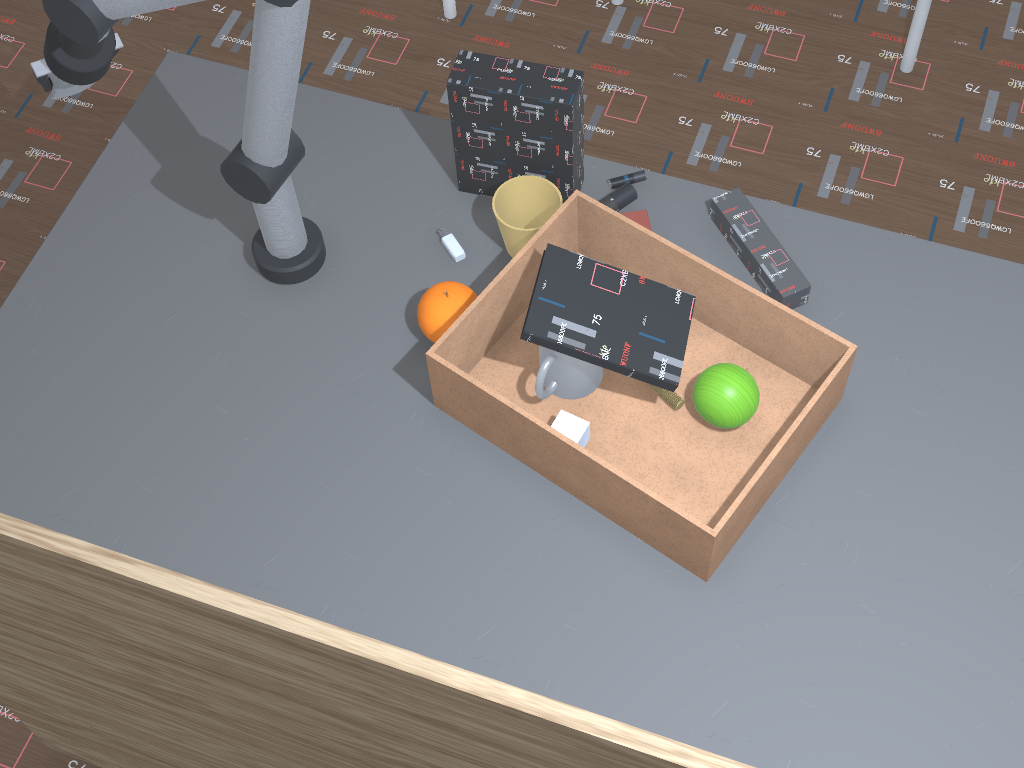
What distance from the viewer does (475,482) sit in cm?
171.3

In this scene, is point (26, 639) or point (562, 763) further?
point (26, 639)

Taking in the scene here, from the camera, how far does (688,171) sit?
2977 mm

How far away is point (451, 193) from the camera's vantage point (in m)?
1.95

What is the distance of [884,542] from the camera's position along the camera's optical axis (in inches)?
64.98

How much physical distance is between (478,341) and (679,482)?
11.84 inches

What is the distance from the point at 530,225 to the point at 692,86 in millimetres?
1321

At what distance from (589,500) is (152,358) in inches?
23.37

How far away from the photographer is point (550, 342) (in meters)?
1.64

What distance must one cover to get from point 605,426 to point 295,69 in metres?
0.56

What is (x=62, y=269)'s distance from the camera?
1906mm

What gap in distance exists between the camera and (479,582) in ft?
5.40

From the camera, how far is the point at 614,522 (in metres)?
1.68

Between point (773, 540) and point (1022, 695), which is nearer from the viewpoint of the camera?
point (1022, 695)

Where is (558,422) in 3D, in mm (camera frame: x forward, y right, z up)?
(1704, 55, -46)

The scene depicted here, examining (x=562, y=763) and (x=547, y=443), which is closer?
(x=562, y=763)

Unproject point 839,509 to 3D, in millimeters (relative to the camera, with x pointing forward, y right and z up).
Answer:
(1675, 383, -147)

